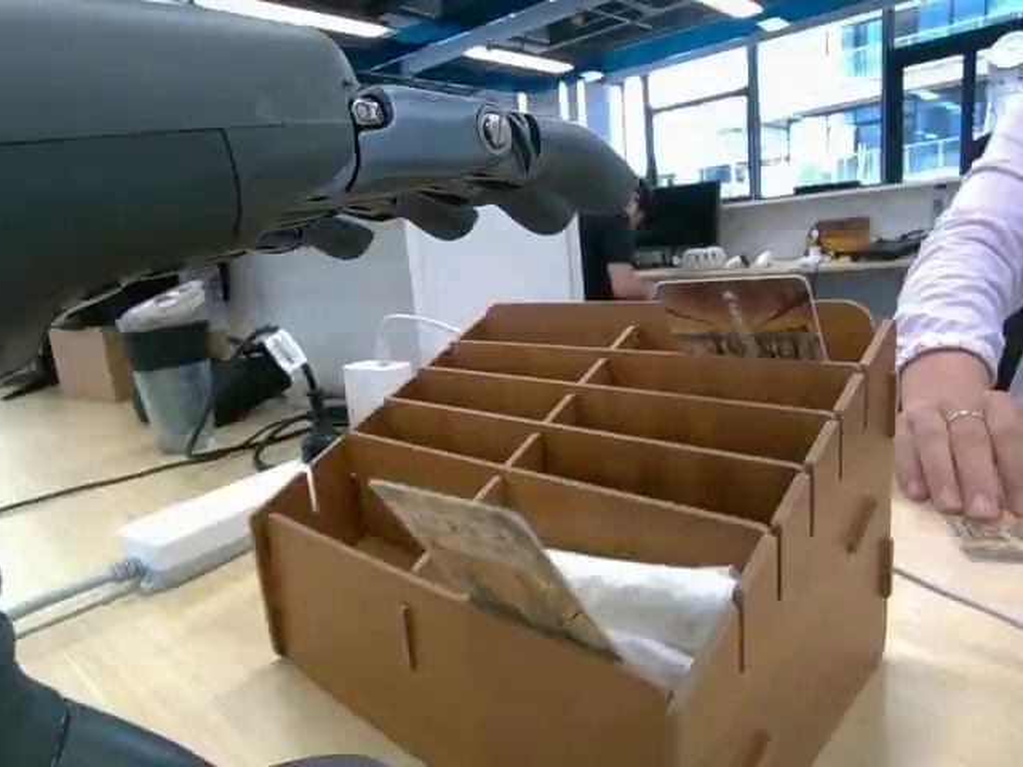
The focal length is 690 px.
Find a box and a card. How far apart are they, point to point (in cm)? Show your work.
Box: at (675, 459), depth ≈ 21.6 cm
Card: at (737, 315), depth ≈ 23.1 cm
Offset in the image plane ≈ 5.4 cm
Depth offset = 23.1 - 21.6 = 1.5 cm
Distance = √(offset in the image plane² + depth offset²) = √(5.4² + 1.5²) = 5.6 cm
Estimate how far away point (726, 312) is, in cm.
23.4
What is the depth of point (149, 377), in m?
0.67
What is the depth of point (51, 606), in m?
0.37
